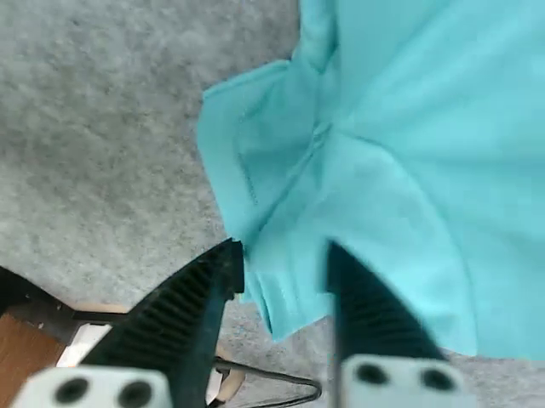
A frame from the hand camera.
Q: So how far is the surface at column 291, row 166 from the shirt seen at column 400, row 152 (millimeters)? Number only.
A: 38
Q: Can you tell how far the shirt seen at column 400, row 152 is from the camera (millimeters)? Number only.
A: 133
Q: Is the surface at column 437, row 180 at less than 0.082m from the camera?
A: no
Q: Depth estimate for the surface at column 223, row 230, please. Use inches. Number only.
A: 6.8
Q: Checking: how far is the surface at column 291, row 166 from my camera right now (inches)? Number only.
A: 5.6
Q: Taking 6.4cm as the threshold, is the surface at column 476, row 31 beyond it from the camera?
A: yes
